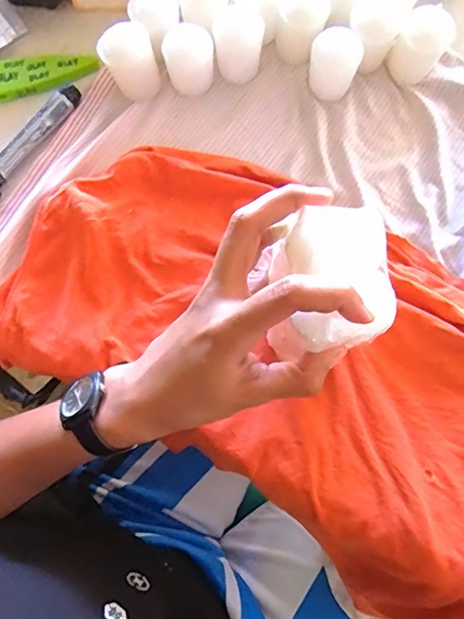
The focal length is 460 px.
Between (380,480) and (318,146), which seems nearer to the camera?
(380,480)

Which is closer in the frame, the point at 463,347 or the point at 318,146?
the point at 463,347

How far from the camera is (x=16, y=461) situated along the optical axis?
0.967 ft

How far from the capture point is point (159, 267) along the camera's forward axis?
0.342 meters

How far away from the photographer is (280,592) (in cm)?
43.4

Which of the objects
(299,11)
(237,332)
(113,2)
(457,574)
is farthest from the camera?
(113,2)

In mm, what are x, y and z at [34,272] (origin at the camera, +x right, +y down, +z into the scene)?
(-145, -27, 339)

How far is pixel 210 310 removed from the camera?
24.0cm

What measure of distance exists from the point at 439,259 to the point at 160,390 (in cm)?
22.6

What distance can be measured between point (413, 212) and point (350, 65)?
122 millimetres

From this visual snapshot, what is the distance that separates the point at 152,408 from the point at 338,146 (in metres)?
0.251

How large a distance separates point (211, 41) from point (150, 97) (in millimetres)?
64

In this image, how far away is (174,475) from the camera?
0.449 metres

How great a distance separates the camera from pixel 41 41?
396 millimetres

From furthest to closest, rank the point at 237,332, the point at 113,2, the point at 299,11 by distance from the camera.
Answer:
the point at 113,2 → the point at 299,11 → the point at 237,332

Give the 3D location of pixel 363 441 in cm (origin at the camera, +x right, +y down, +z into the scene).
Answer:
(8.9, 8.9, 31.1)

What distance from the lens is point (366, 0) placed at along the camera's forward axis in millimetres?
359

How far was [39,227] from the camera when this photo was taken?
33.8 cm

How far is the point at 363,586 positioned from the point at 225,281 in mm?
262

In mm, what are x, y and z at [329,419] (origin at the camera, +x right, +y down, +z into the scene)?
(67, 75, 316)

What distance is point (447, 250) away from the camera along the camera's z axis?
34.7cm

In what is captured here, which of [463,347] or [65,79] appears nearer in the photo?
[463,347]

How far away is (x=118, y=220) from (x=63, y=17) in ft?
0.682
